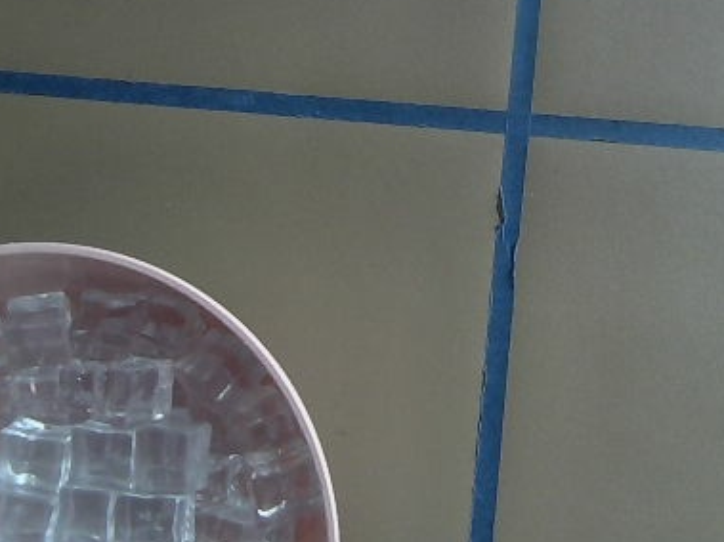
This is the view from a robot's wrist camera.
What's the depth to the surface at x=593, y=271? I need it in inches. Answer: About 14.7 in.
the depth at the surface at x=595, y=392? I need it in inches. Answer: About 14.7 in.
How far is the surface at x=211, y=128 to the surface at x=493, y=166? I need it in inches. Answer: About 5.0 in.
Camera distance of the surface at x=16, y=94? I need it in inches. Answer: About 15.8 in.
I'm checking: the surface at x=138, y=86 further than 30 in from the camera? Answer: Nope.
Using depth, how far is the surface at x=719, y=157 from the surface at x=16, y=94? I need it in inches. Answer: About 12.2 in.
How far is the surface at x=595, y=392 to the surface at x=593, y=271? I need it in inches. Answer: About 2.0 in.
